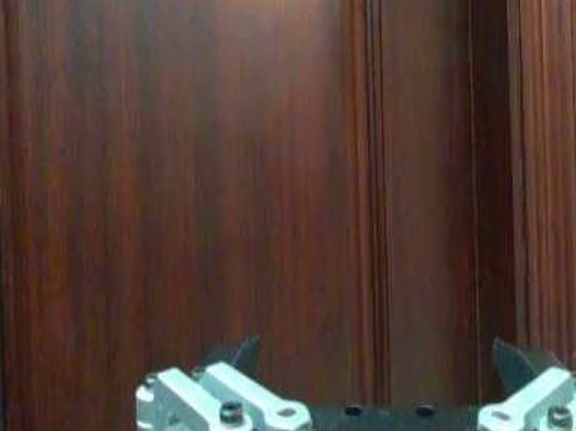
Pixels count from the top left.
In camera coordinates, the spot at pixel <498, 211> has a depth of 521 mm.
From the lens, the spot at pixel <389, 342> is about 579 mm away.
The direct distance between the spot at pixel <389, 342> and the spot at pixel <151, 48> works out to 370 mm.
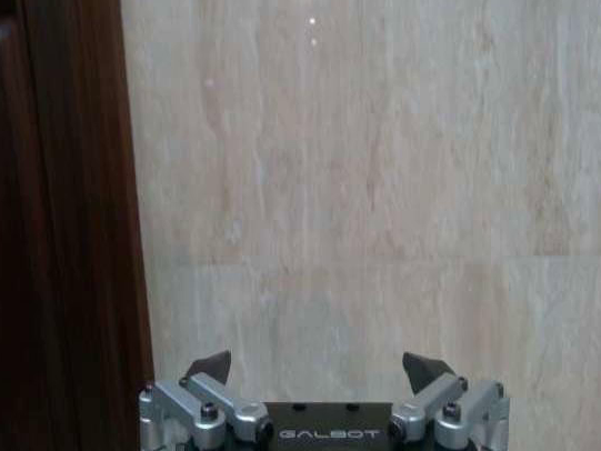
In camera coordinates, the spot at pixel <32, 70> has a depth of 478 mm.
From the lens, the spot at pixel <474, 241> is about 370 mm away.
The direct distance between the spot at pixel <8, 143> and the spot at pixel <474, 241> works out to 601 mm.
